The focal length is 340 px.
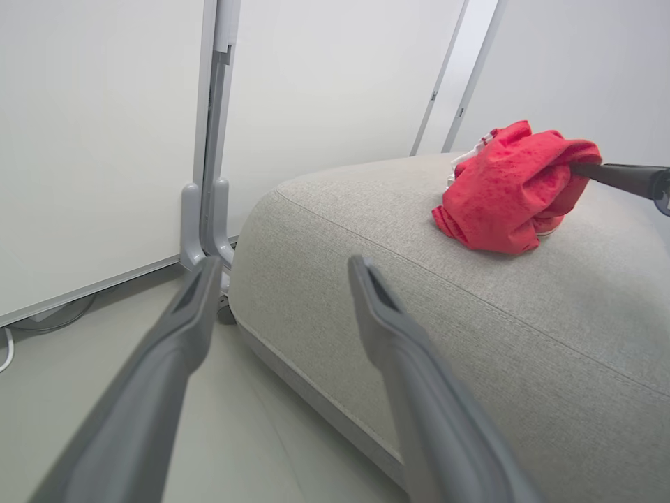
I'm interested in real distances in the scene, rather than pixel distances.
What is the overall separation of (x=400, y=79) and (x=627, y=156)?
73.5cm

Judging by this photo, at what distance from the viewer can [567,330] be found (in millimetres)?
315

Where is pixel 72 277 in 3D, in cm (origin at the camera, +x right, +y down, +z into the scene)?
(-44.8, 4.6, 53.0)

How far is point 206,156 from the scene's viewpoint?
2.186ft

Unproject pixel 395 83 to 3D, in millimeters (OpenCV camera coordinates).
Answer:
(201, -559, 1136)

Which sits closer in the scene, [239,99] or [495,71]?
[239,99]

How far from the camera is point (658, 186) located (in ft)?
0.956

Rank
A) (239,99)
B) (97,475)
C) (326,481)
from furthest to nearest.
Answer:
(239,99), (326,481), (97,475)

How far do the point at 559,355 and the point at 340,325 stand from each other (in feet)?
0.683

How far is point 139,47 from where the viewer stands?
458 millimetres

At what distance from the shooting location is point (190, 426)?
484mm

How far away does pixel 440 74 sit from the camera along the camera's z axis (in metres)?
1.385

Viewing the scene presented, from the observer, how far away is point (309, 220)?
0.433 m

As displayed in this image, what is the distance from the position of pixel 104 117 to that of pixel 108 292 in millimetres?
379

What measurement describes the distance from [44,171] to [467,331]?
573mm

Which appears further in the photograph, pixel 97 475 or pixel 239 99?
pixel 239 99

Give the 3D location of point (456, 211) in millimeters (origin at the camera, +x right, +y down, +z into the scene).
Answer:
(128, -43, 374)

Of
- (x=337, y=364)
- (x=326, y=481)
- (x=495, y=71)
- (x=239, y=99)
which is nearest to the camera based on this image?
(x=337, y=364)

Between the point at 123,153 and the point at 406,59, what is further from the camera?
the point at 406,59

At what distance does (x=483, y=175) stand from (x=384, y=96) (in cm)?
88.4

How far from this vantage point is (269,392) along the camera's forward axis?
0.574m

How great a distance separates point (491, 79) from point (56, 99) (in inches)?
53.77

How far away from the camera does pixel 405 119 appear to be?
1336 millimetres
